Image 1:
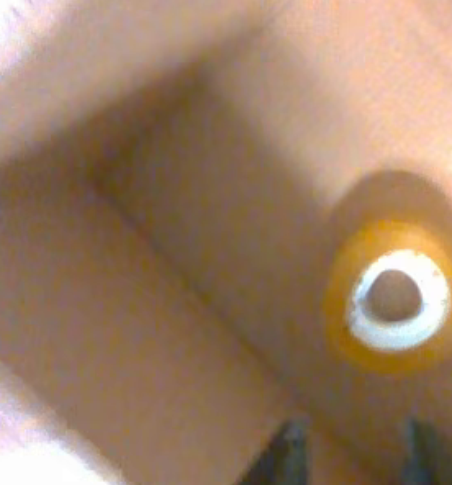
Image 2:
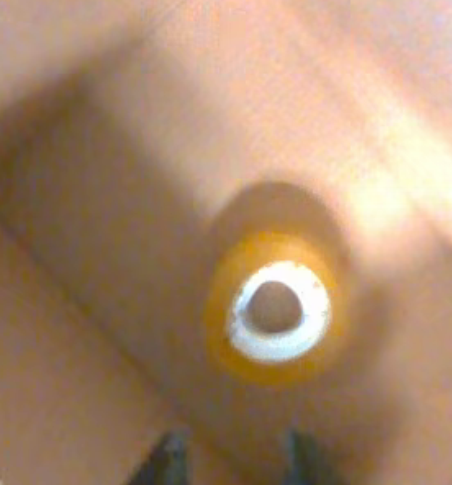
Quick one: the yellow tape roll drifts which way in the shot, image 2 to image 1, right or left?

right

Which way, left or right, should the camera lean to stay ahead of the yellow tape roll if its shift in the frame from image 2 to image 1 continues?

right

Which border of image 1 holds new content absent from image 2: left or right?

left

